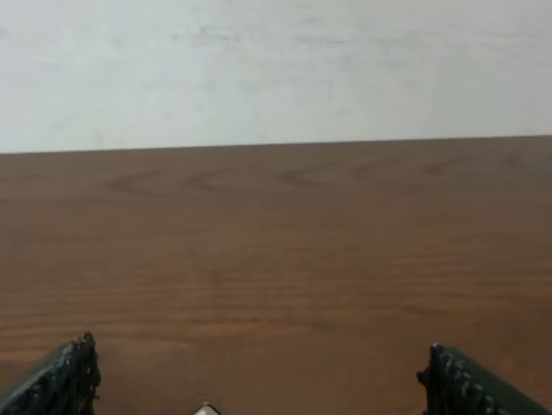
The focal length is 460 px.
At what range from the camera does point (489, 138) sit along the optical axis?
72.8 centimetres

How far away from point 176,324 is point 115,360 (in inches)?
1.96

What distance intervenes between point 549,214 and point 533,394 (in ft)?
0.936

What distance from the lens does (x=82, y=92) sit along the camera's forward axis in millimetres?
551

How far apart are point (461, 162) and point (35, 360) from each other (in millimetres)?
559

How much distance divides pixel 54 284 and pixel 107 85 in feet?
0.938

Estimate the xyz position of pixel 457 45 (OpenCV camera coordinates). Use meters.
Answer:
(0.255, -0.228, 0.644)

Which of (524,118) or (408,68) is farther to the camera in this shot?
(524,118)

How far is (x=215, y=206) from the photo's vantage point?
48.5cm

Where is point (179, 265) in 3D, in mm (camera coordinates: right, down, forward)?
(-84, 50, 395)

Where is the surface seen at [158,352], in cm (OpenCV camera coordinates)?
(-8.1, 9.9, 31.1)

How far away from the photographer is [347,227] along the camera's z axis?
1.532 feet

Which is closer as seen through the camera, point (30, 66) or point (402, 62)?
point (30, 66)

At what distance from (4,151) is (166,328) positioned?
38.0cm

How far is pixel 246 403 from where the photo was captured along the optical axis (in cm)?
28.2

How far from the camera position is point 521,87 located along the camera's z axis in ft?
2.314

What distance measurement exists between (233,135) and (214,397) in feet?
1.329

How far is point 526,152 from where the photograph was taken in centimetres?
68.4

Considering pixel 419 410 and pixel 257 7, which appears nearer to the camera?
pixel 419 410

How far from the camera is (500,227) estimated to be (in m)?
0.489

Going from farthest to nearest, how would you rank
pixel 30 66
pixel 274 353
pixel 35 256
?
pixel 30 66 → pixel 35 256 → pixel 274 353

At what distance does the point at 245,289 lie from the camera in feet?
1.231

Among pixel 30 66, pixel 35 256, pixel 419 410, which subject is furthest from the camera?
pixel 30 66
